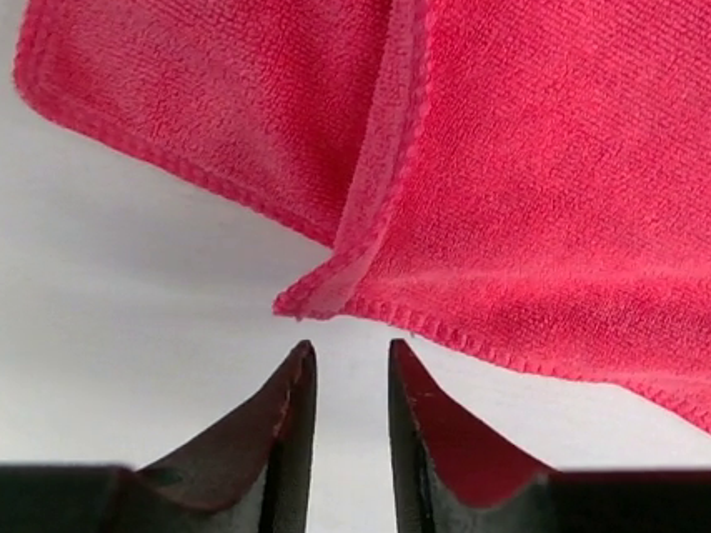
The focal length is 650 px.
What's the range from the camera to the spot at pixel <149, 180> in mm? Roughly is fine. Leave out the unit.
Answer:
164
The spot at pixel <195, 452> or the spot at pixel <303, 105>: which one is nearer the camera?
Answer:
spot at pixel <195, 452>
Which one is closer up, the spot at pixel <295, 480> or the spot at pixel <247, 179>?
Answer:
spot at pixel <295, 480>
